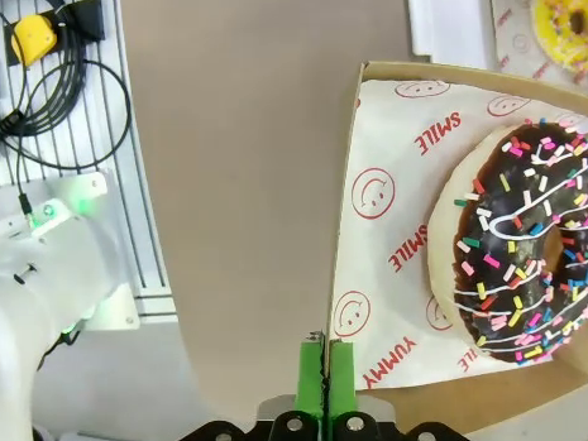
Which one is farther, camera-wise: the spot at pixel <297, 20> or the spot at pixel <53, 398>?
1) the spot at pixel <53, 398> 2) the spot at pixel <297, 20>
Answer: 1
Check if the spot at pixel <514, 17> is closer to camera than the spot at pixel <57, 121>.
1) Yes 2) No
Answer: 1
Distance, the spot at pixel <514, 17> to the spot at pixel <57, 121>?
1) 13.5 inches 2) 21.6 inches
Answer: 2
How far is the spot at pixel <189, 171> from where the picture was taken?
1) 16.7 inches 2) 35.9 inches 3) 24.5 inches 4) 11.3 inches
Answer: 1
